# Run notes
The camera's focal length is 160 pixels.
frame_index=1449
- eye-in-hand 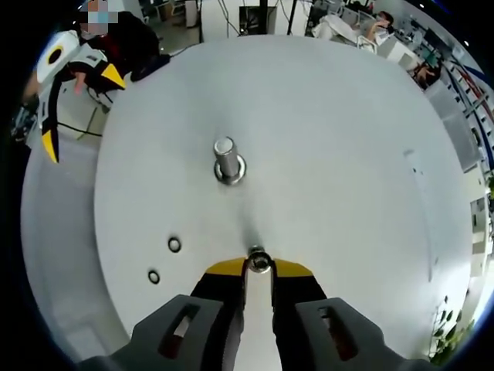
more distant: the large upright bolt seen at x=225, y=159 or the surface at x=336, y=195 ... surface at x=336, y=195
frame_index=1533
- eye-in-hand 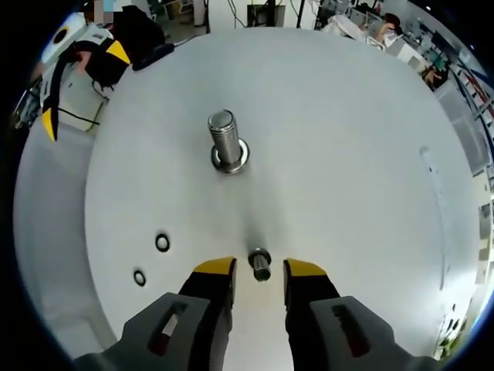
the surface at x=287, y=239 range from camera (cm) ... 14.2
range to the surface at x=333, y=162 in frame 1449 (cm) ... 20.0
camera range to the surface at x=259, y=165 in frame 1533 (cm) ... 16.2
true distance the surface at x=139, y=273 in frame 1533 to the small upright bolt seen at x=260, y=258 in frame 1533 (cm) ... 13.5
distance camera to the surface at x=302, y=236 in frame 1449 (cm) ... 17.4
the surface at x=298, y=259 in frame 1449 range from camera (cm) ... 16.7
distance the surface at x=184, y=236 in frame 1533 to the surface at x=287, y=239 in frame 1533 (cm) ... 9.6
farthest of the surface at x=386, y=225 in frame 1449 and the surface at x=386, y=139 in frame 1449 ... surface at x=386, y=139 in frame 1449
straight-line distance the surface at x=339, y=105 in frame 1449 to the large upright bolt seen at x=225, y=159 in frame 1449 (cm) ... 23.6
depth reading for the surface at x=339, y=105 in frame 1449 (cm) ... 23.2
